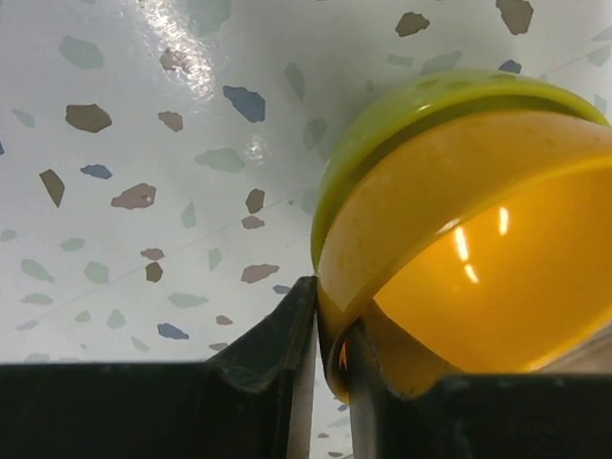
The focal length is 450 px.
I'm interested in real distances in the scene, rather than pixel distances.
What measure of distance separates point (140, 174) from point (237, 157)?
0.041m

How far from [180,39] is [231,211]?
0.078 metres

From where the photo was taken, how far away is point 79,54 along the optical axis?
162mm

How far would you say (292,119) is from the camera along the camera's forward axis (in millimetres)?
185

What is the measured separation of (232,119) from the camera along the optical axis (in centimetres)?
18.3

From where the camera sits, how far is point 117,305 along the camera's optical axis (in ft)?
0.800

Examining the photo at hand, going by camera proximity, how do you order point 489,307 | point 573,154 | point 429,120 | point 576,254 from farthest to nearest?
point 489,307 > point 576,254 > point 429,120 > point 573,154

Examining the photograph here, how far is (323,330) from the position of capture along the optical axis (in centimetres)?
11.6

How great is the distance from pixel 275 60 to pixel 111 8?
0.057m

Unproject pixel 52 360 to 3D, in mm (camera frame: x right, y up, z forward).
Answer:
(-145, -75, 267)

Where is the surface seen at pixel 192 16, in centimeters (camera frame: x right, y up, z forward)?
(-3.9, 7.3, 15.7)

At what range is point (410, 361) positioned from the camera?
0.074 m

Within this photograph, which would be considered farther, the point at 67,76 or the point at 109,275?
the point at 109,275

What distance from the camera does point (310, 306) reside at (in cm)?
11.4

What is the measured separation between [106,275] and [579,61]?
23.7 cm

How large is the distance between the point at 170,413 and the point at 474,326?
0.158 m

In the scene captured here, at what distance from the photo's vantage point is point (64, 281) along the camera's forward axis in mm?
230

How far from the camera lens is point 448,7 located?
162mm

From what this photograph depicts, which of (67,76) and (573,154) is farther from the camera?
(67,76)

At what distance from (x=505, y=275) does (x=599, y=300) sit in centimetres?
3.4

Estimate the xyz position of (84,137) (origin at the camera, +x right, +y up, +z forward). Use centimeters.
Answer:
(-8.7, 3.6, 18.2)

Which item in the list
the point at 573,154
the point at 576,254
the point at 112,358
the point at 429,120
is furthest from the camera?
the point at 112,358
